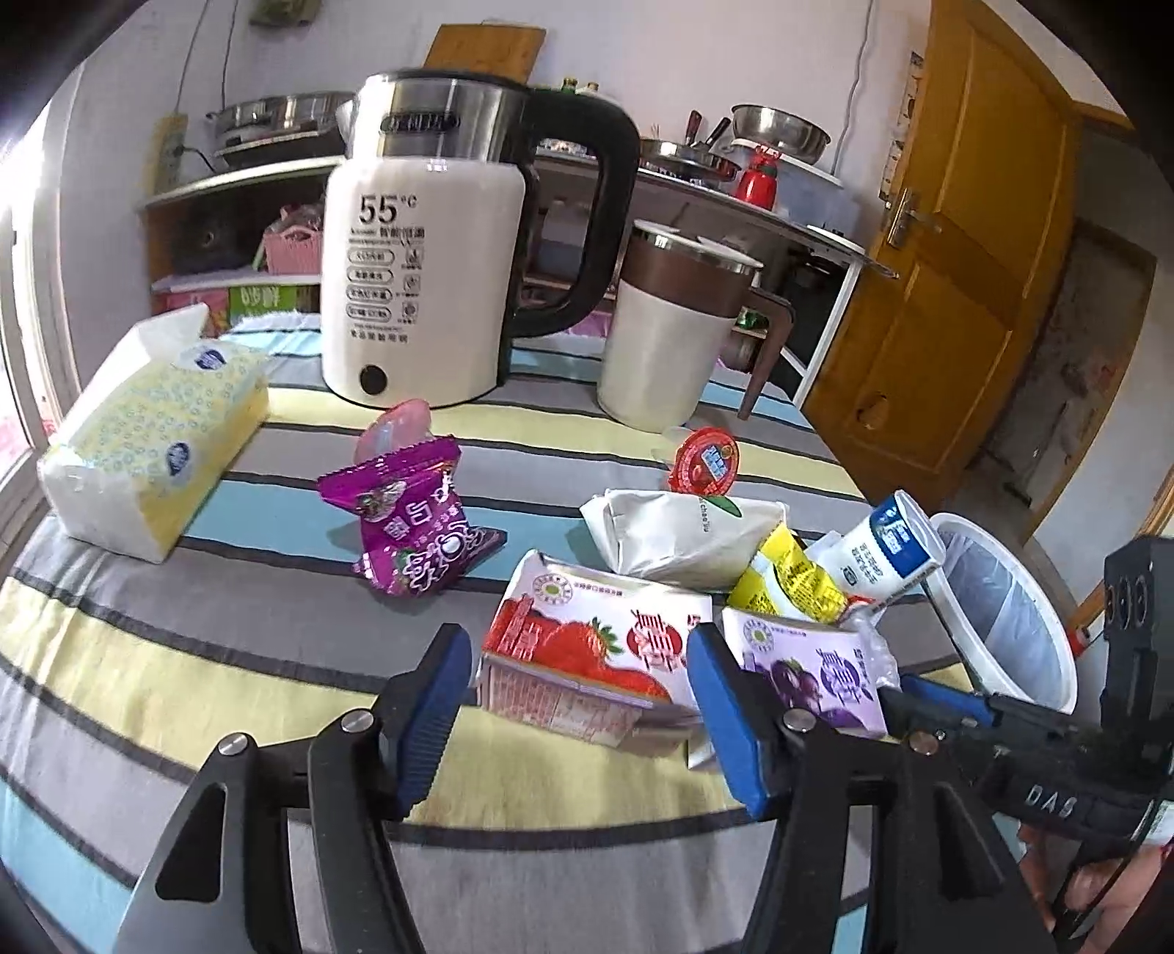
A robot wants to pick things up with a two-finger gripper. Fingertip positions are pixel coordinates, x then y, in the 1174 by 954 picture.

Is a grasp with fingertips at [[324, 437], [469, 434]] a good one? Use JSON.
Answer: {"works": false, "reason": "off_balance"}

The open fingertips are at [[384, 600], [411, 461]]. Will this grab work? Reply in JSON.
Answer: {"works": false, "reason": "finger_hits_object"}

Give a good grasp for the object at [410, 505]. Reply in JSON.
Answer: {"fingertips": [[306, 520], [484, 510]]}

